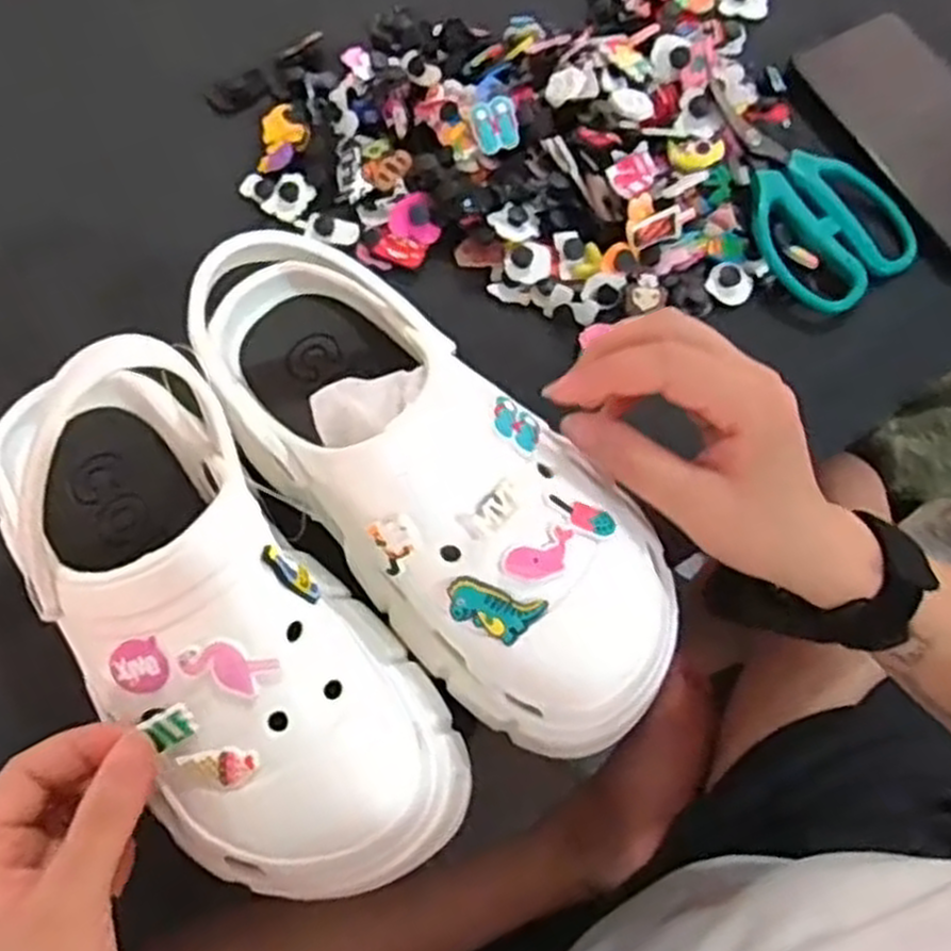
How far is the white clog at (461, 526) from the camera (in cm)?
34.4
